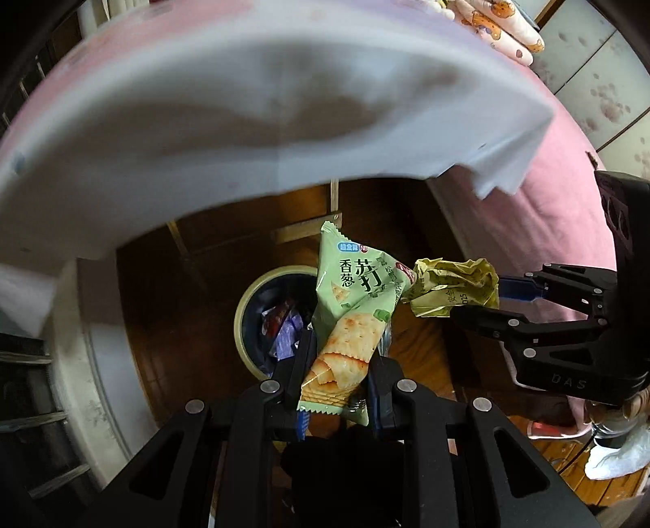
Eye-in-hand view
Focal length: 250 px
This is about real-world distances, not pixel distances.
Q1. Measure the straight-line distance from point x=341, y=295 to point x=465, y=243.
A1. Roughly 51.5 centimetres.

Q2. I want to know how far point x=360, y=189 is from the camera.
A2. Roughly 85.7 centimetres.

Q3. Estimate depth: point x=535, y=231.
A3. Roughly 34.5 centimetres.

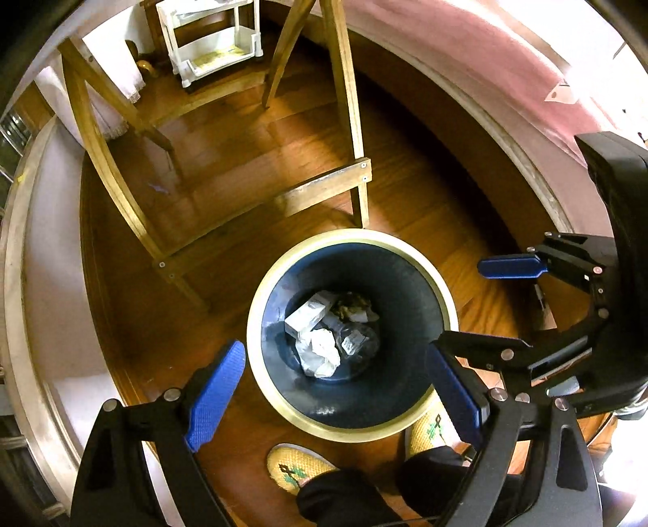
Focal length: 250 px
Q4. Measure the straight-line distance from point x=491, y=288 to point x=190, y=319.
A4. Roughly 72.8 centimetres.

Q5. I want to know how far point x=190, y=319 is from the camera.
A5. Roughly 45.4 centimetres.

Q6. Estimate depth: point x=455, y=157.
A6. Roughly 48.7 centimetres.

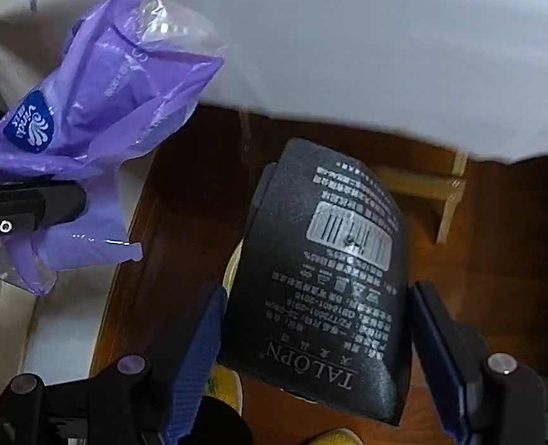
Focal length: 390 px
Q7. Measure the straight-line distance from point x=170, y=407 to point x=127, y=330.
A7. Roughly 87.7 centimetres.

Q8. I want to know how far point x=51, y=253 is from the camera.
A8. Roughly 14.6 centimetres.

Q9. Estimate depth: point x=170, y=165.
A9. Roughly 93.8 centimetres.

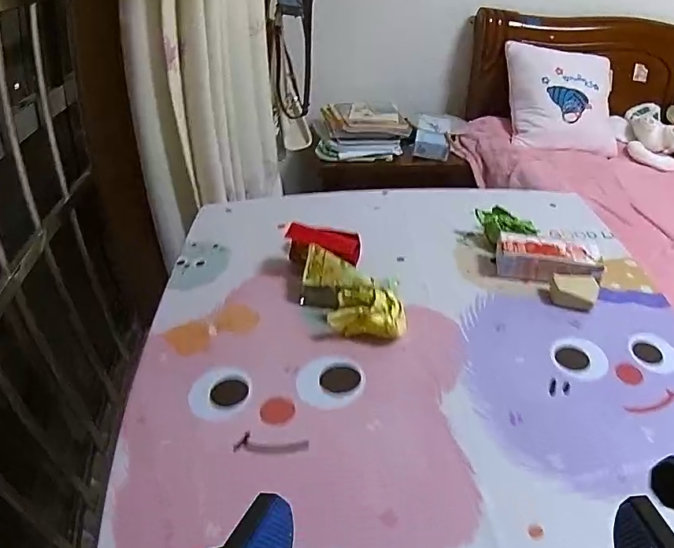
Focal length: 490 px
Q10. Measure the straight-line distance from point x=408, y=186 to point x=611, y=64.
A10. Roughly 95.3 centimetres.

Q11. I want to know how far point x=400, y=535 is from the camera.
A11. Roughly 34.4 centimetres.

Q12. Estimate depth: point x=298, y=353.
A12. Roughly 53.3 centimetres.

